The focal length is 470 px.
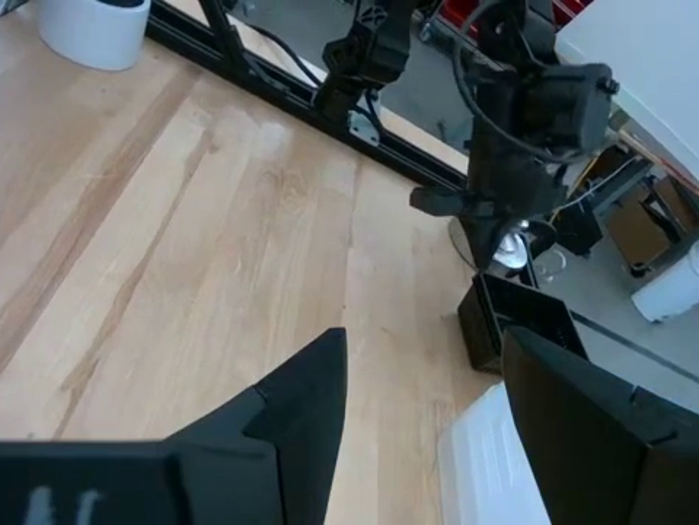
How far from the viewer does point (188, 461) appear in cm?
3.7

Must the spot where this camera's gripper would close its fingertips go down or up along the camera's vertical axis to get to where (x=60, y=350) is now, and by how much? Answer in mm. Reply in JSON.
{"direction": "down", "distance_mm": 41}

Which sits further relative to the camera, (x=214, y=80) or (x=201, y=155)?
(x=214, y=80)

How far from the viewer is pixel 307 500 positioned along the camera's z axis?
0.235ft

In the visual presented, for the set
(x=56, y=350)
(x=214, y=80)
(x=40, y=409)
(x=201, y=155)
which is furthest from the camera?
(x=214, y=80)

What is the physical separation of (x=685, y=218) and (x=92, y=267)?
3.882m

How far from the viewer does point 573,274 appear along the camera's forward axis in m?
2.806

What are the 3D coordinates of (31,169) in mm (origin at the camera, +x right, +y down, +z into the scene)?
(-265, -77, 408)

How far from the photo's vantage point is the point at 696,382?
9.016 ft

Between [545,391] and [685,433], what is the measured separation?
2.6 centimetres

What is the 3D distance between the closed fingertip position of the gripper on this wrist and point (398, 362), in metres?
0.383

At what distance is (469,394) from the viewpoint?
505 mm

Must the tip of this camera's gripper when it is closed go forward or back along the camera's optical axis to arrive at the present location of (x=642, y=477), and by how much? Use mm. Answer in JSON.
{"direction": "back", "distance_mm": 52}

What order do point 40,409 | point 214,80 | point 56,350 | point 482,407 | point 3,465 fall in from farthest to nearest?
point 214,80 > point 482,407 > point 56,350 > point 40,409 > point 3,465

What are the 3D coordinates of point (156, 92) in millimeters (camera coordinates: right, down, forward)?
(-220, -194, 553)

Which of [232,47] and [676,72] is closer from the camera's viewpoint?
[676,72]

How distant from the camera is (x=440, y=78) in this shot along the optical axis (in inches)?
153.04

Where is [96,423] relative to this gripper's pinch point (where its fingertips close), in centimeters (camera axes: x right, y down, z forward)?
(-18.0, 8.5, 20.5)

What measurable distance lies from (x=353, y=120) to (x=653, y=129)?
397 mm

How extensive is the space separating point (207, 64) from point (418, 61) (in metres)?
3.575

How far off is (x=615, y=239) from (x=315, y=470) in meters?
4.028

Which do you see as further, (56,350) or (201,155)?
(201,155)

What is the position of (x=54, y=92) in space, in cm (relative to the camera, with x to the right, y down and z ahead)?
(-28.6, -16.5, 47.5)

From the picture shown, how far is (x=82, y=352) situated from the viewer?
337 millimetres

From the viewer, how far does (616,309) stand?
2.813 m

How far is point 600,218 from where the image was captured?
3423mm

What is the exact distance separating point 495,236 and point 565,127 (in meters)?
0.142
